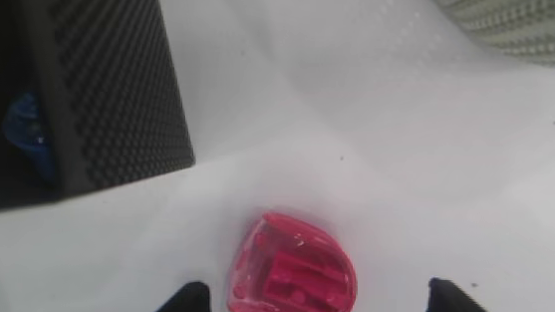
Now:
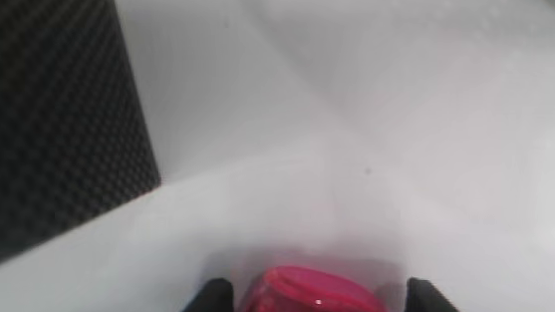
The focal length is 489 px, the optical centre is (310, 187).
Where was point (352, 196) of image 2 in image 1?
[329, 175]
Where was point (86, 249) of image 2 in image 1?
[138, 207]
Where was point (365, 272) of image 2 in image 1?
[337, 231]
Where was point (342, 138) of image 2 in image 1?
[322, 133]
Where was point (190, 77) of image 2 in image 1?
[216, 87]
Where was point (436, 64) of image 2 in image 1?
[390, 82]
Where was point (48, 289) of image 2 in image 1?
[110, 235]
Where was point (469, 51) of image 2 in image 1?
[414, 74]
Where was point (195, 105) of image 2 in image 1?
[219, 107]
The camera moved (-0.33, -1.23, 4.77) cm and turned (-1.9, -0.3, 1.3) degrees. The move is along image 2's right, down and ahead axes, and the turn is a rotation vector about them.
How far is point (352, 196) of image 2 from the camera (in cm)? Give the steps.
Match in image 1: (329, 175)
Lens distortion: small
Corrected for the turn = (329, 175) rotated by (1.9, 0.3, -1.3) degrees = (331, 158)
Shift in y = 158 - 196 = -38 px
Pixels from centre = 158 - 187 = -29 px
Depth = (focal length * move down - pixels from centre * move ahead) / shift = (489 * (-1.23) - (-29) * 4.77) / (-38) = (-601.47 - (-138.33)) / (-38) = -463.14 / (-38) = 12.2 cm
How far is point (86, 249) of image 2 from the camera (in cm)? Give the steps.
Match in image 1: (138, 207)
Lens distortion: small
Corrected for the turn = (138, 207) rotated by (1.9, 0.3, -1.3) degrees = (141, 195)
Shift in x = 141 - 86 = 55 px
Pixels from centre = 141 - 310 = -169 px
Depth = (focal length * move right - pixels from centre * move ahead) / shift = (489 * (-0.33) - (-169) * 4.77) / 55 = (-161.37 - (-806.13)) / 55 = 644.76 / 55 = 11.7 cm
